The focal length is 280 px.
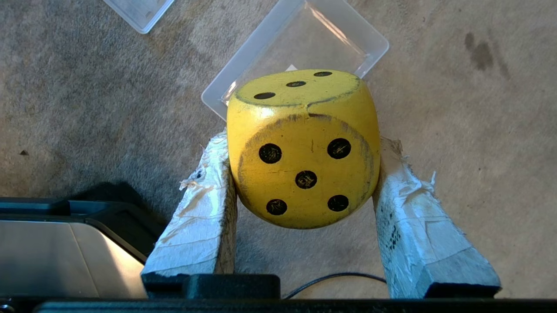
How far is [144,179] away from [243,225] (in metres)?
0.216

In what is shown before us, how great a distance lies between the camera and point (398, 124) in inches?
20.75

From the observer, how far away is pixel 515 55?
1.668 feet

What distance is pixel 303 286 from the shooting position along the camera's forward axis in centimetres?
57.3

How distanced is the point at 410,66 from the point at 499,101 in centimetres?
18.3

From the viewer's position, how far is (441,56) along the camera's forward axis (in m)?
0.509

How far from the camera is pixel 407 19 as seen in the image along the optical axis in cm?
50.2

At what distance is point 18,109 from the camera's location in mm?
540

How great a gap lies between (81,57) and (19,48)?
0.386ft

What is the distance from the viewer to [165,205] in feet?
1.829

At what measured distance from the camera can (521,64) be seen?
1.675ft

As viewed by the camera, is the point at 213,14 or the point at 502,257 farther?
the point at 502,257

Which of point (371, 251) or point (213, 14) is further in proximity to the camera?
point (371, 251)

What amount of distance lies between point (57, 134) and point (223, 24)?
0.390 m

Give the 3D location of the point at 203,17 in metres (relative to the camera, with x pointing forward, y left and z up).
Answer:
(0.508, 0.138, 0.257)

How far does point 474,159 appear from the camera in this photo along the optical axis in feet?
1.752

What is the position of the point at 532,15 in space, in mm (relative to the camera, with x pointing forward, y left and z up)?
(499, -456, 256)

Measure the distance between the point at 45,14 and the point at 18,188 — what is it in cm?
34.3

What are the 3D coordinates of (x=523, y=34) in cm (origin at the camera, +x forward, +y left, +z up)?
(50.4, -44.4, 22.3)

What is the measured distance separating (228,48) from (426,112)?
38.7 cm
